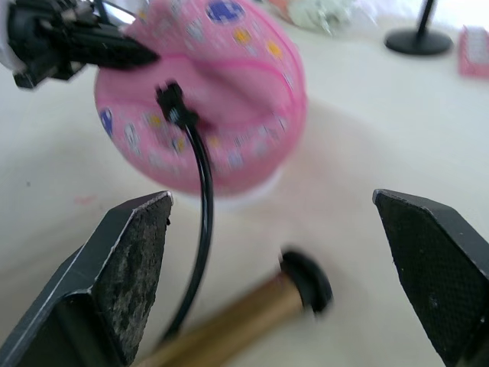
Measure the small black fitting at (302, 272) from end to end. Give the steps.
Physical size ≈ 4.1 cm
Edge pixels: (290, 251), (325, 308)
Apparent size = sqrt((325 - 290)^2 + (308 - 251)^2) = 67 px
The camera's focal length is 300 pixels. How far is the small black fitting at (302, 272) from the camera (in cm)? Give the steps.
Depth = focal length * physical size / apparent size = 300 * 4.1 / 67 = 18.4 cm
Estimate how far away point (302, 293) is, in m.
0.187
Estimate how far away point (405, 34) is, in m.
0.476
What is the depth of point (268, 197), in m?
0.274
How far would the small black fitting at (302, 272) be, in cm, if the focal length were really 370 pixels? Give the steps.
Depth = focal length * physical size / apparent size = 370 * 4.1 / 67 = 22.6 cm
